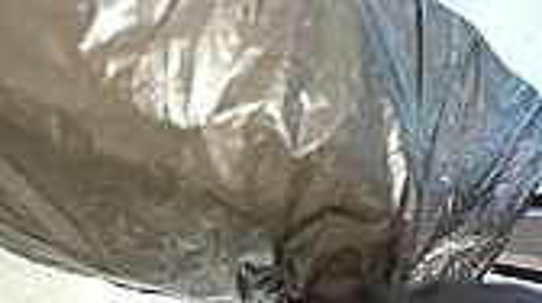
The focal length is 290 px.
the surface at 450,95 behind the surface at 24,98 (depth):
0.043 meters
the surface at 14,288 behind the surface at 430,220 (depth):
0.491 meters
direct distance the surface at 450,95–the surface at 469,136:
0.023 meters
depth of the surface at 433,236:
0.129 meters
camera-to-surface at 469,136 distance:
0.135 meters
